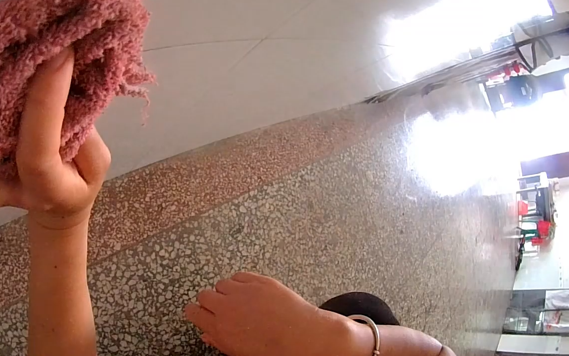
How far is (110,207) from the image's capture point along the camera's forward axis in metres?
0.512

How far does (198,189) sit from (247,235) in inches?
6.35

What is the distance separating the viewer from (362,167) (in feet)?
3.468

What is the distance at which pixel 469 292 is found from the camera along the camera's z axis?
5.925 feet

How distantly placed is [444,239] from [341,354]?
1566 millimetres

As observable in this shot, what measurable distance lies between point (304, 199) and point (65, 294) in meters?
0.713

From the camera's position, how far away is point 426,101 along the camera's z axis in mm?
1813

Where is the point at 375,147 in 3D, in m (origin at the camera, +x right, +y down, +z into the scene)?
(0.353, -0.122, 1.156)

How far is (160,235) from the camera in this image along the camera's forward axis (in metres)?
0.567

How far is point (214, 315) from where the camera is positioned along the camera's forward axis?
246mm

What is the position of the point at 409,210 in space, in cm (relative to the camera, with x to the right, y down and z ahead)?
(54.8, 12.6, 126.2)

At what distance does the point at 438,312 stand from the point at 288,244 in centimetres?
114.4

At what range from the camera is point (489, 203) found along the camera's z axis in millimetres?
2560

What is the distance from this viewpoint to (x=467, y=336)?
180.5 cm

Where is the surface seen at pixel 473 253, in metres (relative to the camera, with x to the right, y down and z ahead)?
(1.456, 0.497, 1.951)

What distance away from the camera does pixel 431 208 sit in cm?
143.1
